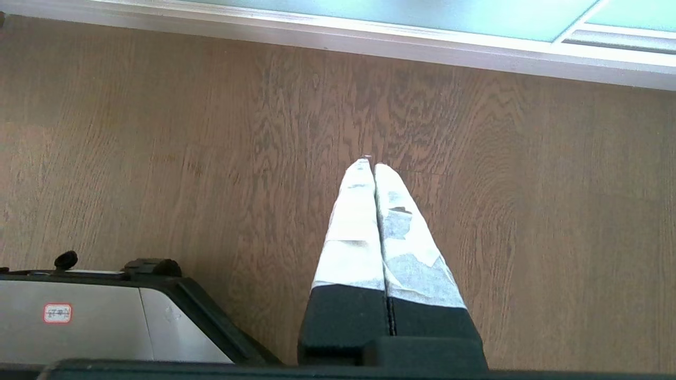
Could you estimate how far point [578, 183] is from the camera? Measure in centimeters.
The depth is 66.6 centimeters.
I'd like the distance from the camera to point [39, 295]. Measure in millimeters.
397 millimeters from the camera.
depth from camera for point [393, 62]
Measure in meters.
0.690 meters.
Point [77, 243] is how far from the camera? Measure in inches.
Close to 26.3 inches.
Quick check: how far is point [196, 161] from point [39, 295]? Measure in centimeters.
About 34.2 centimeters apart.
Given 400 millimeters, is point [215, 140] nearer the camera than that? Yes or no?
No
